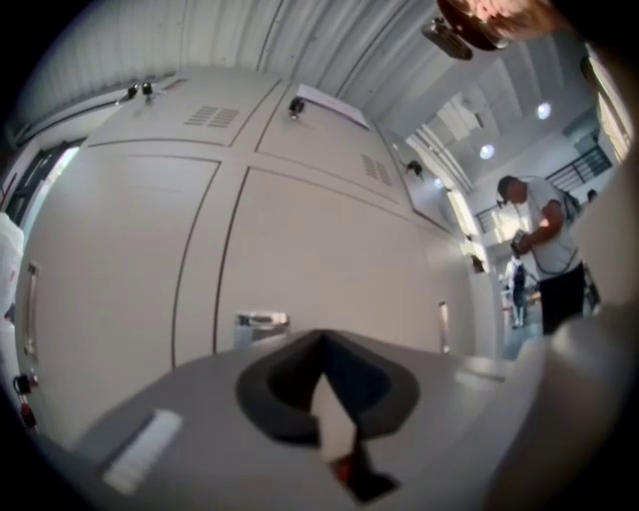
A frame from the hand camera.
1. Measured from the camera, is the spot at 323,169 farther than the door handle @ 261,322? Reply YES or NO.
YES
